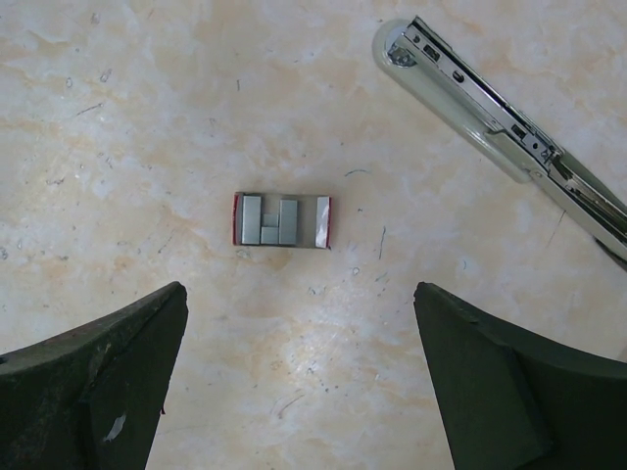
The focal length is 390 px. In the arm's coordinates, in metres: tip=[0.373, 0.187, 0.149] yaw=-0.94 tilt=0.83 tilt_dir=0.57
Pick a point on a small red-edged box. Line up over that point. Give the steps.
Small red-edged box: at (295, 220)
Where the gripper would land: (293, 257)
Gap right in the image ≈ 0.001 m
Gap up in the image ≈ 0.027 m
Image right, in the arm's axes = (cos(yaw), sin(yaw)) = (cos(-0.94), sin(-0.94)) = (0.590, -0.808)
Image up, in the arm's axes = (-sin(yaw), cos(yaw)) = (0.808, 0.590)
Move = gap right * image right + gap up * image up = 0.001 * (0.590, -0.808) + 0.027 * (0.808, 0.590) = (0.022, 0.015) m
New position = tip + move = (0.373, 0.187) + (0.022, 0.015) = (0.395, 0.202) m
Distance to move = sqrt(0.022^2 + 0.015^2) = 0.027 m
Lined up before moving (within 0.02 m)? 0.027 >= 0.02, so no
